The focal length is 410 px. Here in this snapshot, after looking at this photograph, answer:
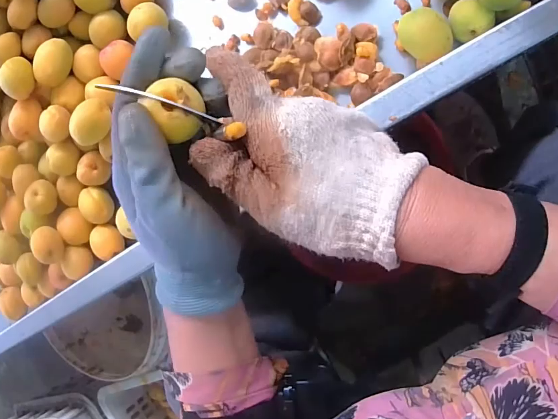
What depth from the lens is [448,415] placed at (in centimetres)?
22.8

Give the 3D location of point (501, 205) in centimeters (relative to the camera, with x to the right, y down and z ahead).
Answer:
(12.3, -0.1, 20.6)

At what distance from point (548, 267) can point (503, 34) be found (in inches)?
6.84

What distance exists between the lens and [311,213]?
205mm

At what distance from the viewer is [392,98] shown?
0.287m

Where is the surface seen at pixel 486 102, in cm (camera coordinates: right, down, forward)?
(35.6, -18.0, 62.7)

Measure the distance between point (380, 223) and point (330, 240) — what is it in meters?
0.027

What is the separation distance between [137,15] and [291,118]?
253mm

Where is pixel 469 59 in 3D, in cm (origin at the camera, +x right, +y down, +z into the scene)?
(13.8, -10.7, 26.2)

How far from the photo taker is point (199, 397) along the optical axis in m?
0.257

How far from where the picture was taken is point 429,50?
0.286 metres

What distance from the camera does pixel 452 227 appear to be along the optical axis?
198mm

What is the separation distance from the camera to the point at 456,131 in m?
0.637

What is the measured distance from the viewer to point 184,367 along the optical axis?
263 millimetres

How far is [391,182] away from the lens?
8.11 inches

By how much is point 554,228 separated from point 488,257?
4.5 centimetres
